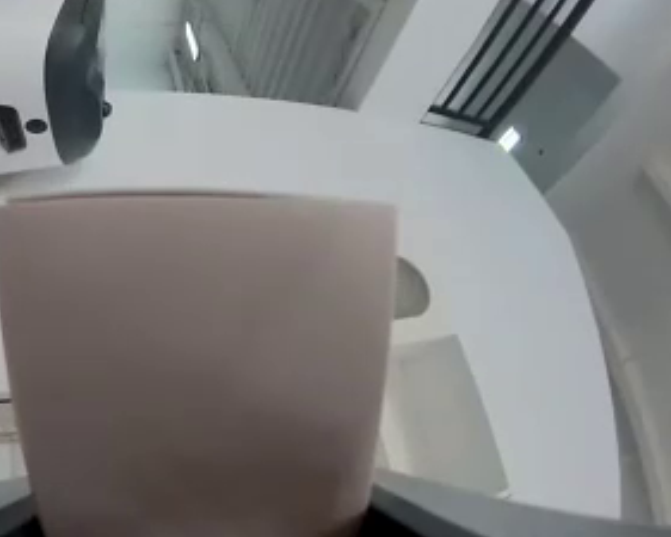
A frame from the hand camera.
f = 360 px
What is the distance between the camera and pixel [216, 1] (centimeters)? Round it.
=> From where the picture was taken, pixel [216, 1] is about 375 cm away.
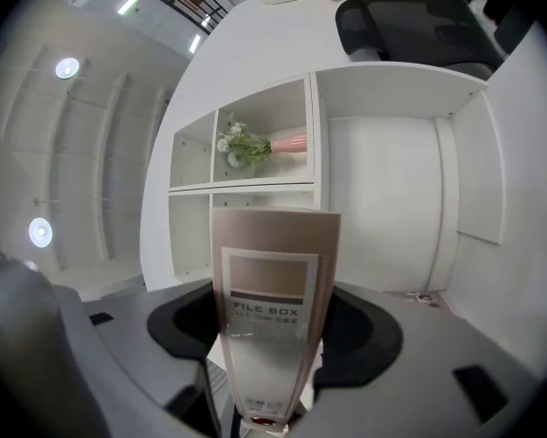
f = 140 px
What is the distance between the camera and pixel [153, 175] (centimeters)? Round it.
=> From where the picture was taken, pixel [153, 175] is about 119 cm away.
